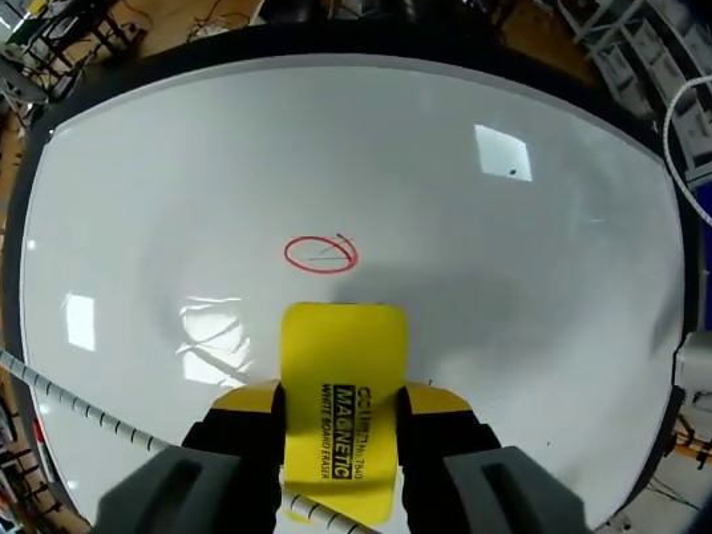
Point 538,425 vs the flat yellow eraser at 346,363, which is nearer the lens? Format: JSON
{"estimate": "flat yellow eraser at 346,363"}
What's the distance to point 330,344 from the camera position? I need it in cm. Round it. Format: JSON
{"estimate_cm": 10}
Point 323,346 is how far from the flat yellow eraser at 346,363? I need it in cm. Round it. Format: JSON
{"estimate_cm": 1}
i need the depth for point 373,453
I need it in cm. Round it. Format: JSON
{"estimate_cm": 9}
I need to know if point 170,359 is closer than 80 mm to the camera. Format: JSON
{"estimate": false}
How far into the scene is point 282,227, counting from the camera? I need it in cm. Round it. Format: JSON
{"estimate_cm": 16}
